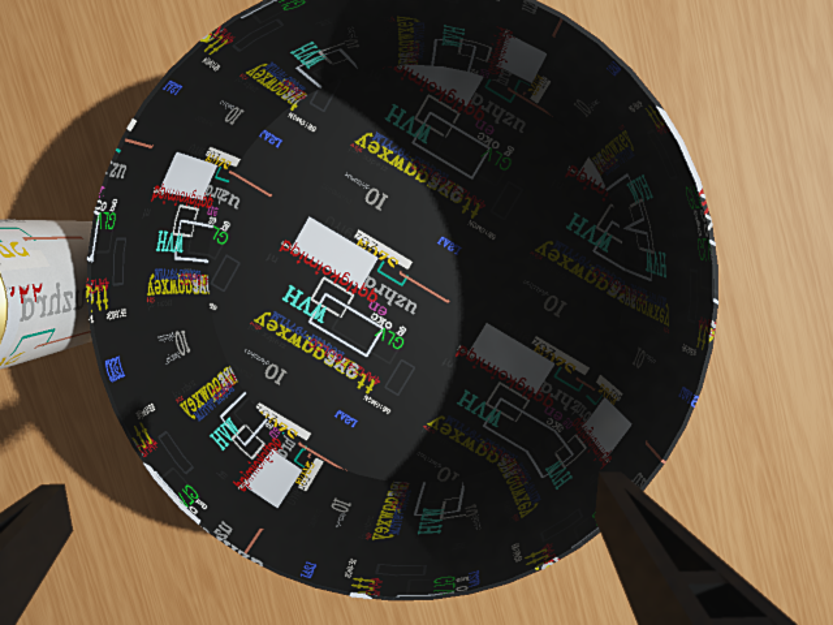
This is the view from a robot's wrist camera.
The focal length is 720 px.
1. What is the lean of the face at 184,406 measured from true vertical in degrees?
4
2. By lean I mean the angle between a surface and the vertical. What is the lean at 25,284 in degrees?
0
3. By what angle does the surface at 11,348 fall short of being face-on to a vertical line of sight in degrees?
90
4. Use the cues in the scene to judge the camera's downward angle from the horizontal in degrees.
83
